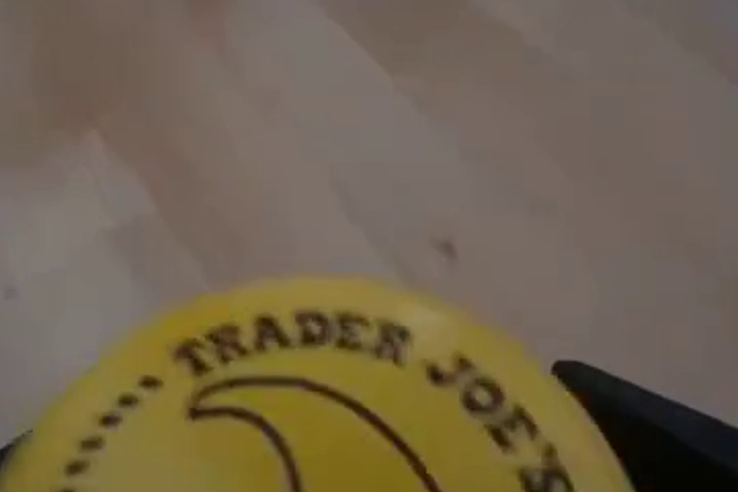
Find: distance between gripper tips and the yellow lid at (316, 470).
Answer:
5.7 cm
